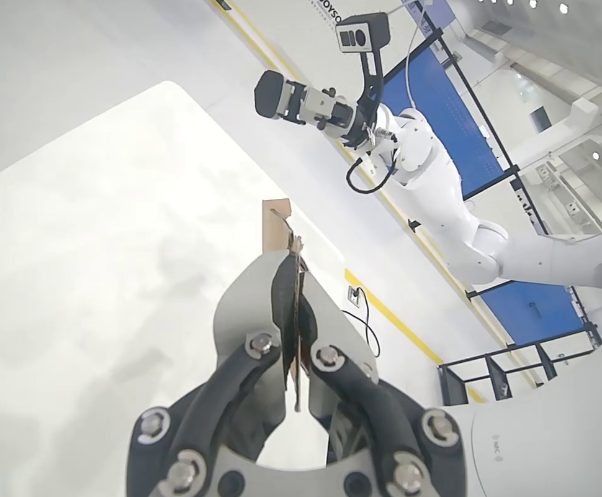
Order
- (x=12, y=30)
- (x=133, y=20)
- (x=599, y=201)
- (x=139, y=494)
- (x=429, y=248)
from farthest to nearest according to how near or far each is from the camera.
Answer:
(x=599, y=201) → (x=429, y=248) → (x=133, y=20) → (x=12, y=30) → (x=139, y=494)

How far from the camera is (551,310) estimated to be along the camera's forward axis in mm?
3345

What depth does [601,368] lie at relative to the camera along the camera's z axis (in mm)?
346

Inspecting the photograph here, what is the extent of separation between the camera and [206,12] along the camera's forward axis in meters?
2.328

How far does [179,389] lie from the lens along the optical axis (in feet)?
1.144

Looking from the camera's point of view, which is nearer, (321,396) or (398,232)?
(321,396)

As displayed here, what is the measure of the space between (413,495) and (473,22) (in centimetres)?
747.2

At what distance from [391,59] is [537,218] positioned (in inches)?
81.90

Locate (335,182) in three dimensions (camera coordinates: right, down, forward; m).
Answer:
(0.293, -0.554, 2.598)

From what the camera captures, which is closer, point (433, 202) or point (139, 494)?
point (139, 494)

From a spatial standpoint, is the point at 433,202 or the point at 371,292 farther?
the point at 371,292

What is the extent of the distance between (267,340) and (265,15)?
127.61 inches

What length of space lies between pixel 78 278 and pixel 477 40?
23.322ft

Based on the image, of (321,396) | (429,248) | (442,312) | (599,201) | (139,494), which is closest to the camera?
(139,494)

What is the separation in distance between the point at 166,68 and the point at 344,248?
153.0 centimetres

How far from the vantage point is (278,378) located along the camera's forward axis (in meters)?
0.084

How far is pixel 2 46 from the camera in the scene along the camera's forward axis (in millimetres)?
1025

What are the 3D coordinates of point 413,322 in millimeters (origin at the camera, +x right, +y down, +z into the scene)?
(948, 616, 2453)

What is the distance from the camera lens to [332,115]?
386 mm

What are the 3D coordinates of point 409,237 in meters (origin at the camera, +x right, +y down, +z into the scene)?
(1.200, -0.125, 3.324)

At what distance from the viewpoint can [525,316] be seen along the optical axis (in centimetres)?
353.4

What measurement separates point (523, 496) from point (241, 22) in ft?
11.030

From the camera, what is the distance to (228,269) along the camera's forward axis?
502mm
